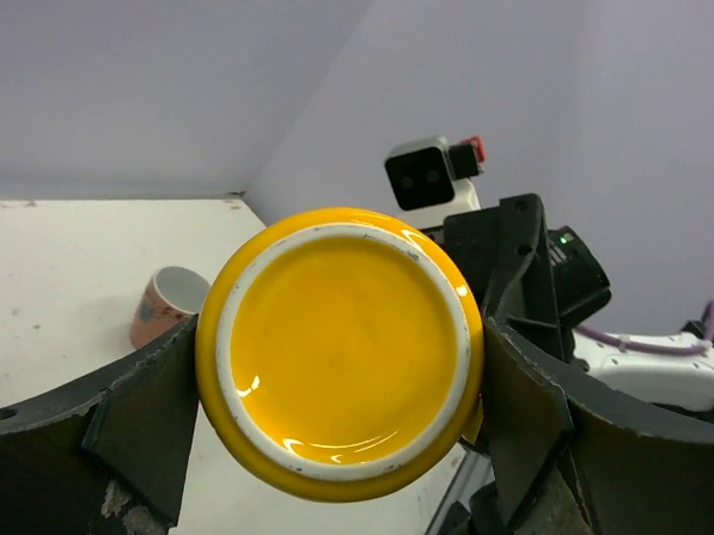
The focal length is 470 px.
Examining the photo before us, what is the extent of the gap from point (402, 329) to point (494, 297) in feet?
0.315

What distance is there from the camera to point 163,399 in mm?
107

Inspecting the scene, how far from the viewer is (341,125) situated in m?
0.957

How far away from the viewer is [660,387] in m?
0.413

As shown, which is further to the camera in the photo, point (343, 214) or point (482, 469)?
point (482, 469)

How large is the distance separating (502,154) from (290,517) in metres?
0.656

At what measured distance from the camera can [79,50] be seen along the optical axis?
573mm

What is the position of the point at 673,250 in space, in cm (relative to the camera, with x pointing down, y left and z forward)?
(-2.6, -50.1, 71.7)

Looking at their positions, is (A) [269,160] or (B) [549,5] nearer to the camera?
(B) [549,5]

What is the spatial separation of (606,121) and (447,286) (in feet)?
2.481

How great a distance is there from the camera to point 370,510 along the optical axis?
627 millimetres

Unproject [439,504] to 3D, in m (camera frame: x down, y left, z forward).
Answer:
(0.369, -0.129, 0.719)

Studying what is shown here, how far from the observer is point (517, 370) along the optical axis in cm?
9.7

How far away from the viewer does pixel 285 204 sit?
1.046 metres

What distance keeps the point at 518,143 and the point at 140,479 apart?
82.2 centimetres

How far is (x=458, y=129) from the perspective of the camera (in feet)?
2.786

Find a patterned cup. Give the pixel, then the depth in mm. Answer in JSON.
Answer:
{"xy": [164, 306], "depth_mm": 530}

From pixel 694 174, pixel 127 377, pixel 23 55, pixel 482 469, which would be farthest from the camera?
pixel 482 469
